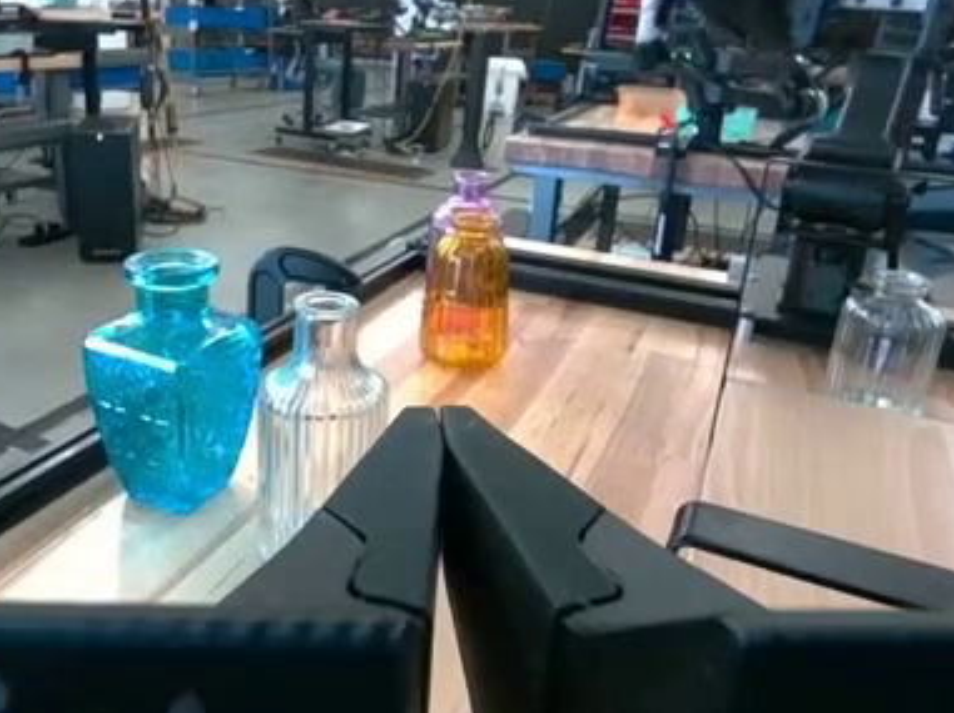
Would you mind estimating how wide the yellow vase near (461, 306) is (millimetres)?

Looks like 59mm.

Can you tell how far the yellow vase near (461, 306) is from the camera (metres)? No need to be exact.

About 0.60m from the camera.

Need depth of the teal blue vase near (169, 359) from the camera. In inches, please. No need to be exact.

The camera is 15in from the teal blue vase near (169, 359).

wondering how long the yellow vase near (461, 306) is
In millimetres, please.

I'd say 113mm.

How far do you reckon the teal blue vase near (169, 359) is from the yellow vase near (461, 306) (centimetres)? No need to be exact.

Best guess: 27cm.

